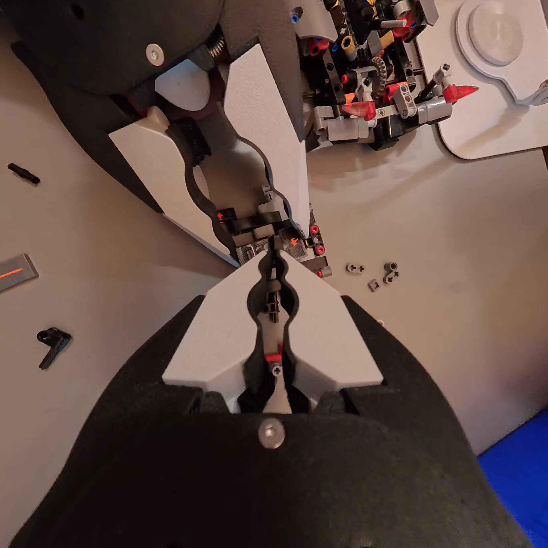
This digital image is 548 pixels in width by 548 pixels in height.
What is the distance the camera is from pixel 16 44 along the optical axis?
0.265 feet

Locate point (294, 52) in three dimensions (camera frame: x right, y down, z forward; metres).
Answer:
(0.008, -0.088, 0.091)

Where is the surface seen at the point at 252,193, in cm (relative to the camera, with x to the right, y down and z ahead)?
(-1.7, -6.3, 18.1)

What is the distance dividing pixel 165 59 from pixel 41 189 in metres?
0.135

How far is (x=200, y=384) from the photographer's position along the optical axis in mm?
63

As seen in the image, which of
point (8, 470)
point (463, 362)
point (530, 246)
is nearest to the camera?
point (8, 470)

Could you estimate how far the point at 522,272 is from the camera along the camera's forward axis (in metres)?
0.225

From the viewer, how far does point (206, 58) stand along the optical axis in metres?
0.089

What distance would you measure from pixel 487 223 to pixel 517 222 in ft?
0.120

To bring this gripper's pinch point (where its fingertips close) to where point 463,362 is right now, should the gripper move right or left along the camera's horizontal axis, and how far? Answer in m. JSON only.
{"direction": "right", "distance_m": 0.170}

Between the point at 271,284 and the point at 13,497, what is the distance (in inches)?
8.03

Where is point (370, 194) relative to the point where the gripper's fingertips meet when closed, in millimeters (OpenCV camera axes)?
(84, -54, 48)

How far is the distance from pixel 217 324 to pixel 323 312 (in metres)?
0.039

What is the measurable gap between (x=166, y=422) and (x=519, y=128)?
37.0cm

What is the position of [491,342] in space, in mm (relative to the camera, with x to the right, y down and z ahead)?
(202, 64, 213)

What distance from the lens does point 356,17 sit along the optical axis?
0.168m

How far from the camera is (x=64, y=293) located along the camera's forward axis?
152mm

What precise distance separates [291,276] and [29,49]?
4.90 inches

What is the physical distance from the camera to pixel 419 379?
0.212ft

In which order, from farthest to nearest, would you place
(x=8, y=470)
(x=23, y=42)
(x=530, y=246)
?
(x=530, y=246), (x=8, y=470), (x=23, y=42)

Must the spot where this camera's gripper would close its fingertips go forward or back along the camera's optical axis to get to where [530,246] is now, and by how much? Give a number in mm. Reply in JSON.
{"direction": "forward", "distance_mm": 77}

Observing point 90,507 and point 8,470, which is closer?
point 90,507

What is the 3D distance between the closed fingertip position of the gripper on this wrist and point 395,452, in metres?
0.120

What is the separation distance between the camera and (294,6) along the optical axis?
0.149 meters

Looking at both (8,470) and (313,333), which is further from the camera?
(8,470)

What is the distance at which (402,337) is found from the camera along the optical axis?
0.197 m
